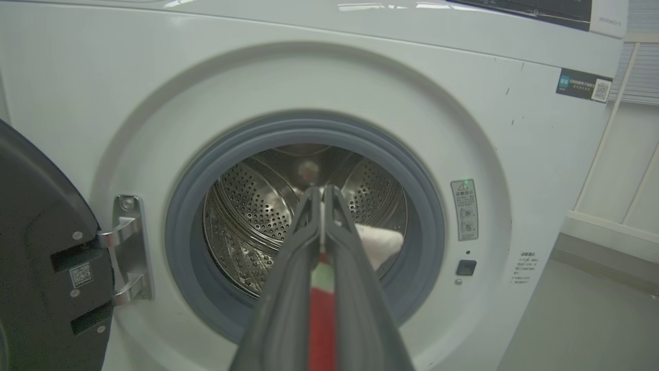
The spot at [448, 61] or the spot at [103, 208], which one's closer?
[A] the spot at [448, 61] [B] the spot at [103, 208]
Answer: [A]
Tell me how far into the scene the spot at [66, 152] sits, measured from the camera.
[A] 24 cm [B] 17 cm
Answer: [A]
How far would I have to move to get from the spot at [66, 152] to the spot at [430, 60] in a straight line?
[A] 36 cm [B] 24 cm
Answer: [A]
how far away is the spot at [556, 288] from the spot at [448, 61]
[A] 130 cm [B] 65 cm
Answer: [A]
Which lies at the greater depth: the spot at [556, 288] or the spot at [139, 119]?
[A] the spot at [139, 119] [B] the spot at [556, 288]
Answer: [B]
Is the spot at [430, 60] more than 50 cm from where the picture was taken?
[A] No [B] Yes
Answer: [A]
